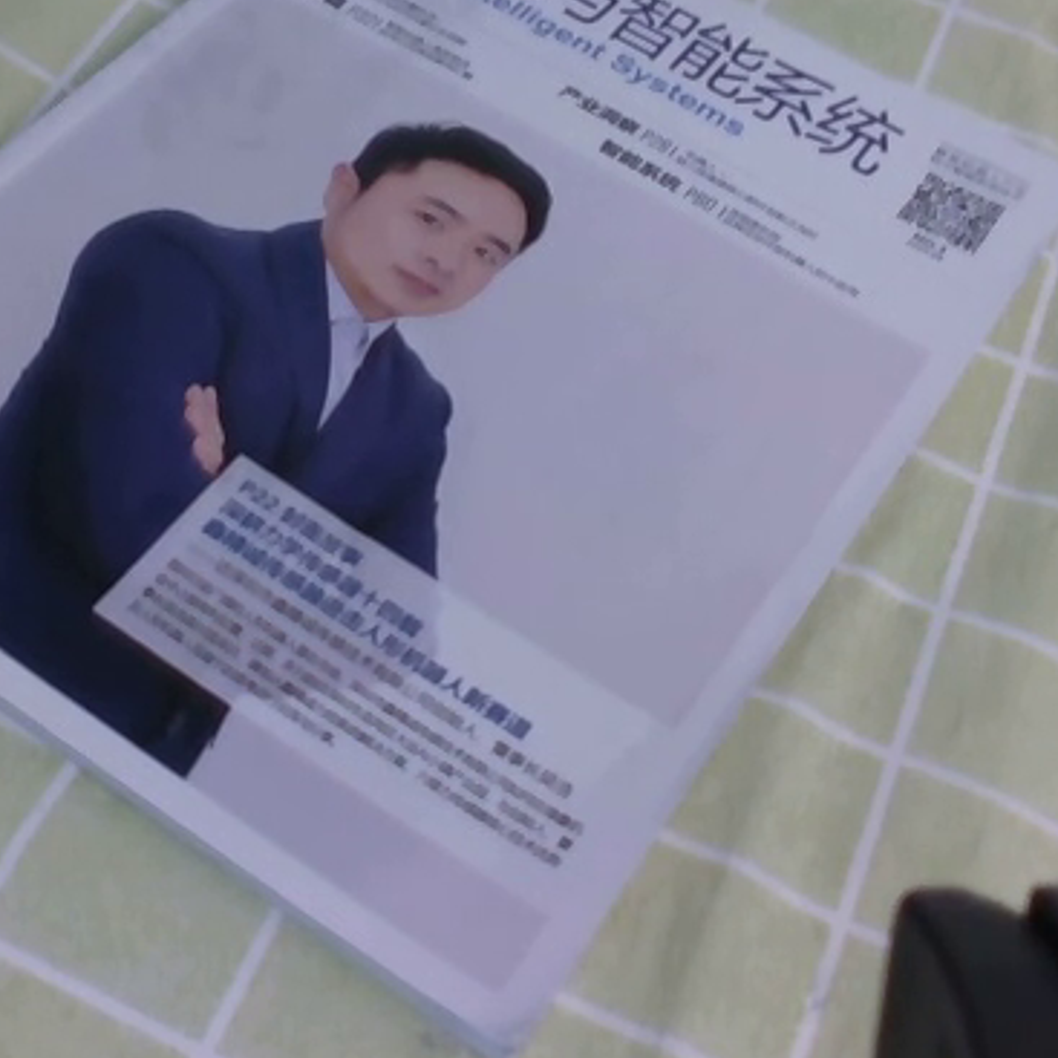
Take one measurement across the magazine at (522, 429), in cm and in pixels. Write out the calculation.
Actual size: about 21.4 cm
Edge pixels: (61, 103), (795, 623)
Size in pixels = sqrt((795 - 61)^2 + (623 - 103)^2) = 900 px
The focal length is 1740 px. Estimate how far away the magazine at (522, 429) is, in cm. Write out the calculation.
Distance from the camera = focal length * actual size / size in pixels = 1740 * 21.4 / 900 = 41.4 cm
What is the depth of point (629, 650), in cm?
36.4
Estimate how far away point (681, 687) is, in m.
0.361
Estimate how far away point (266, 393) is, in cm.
39.0
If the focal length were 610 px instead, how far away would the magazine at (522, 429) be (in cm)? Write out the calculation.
Distance from the camera = focal length * actual size / size in pixels = 610 * 21.4 / 900 = 14.5 cm
